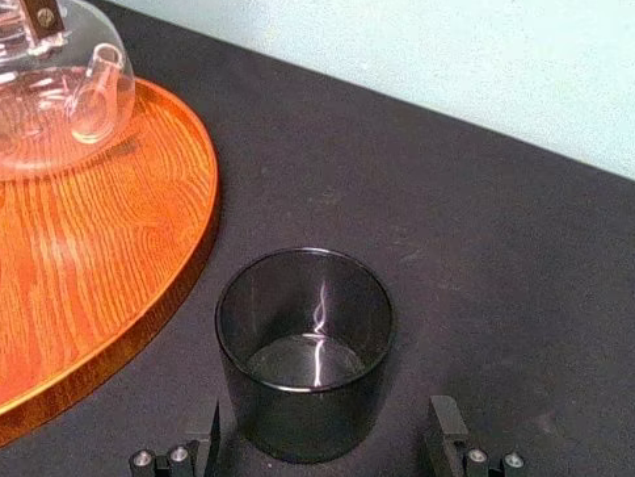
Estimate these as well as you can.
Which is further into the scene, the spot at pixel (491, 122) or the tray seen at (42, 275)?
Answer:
The spot at pixel (491, 122) is the farther one.
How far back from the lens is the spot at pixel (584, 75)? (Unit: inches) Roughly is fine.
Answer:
It's about 13in away.
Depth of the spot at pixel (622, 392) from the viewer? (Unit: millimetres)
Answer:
The depth is 224mm.
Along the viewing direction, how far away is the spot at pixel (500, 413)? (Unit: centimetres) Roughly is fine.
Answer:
Maybe 22cm.
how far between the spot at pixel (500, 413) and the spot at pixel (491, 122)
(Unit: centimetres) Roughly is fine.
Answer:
Just about 24cm.
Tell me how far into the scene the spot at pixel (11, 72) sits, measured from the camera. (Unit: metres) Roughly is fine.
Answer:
It's 0.28m away.
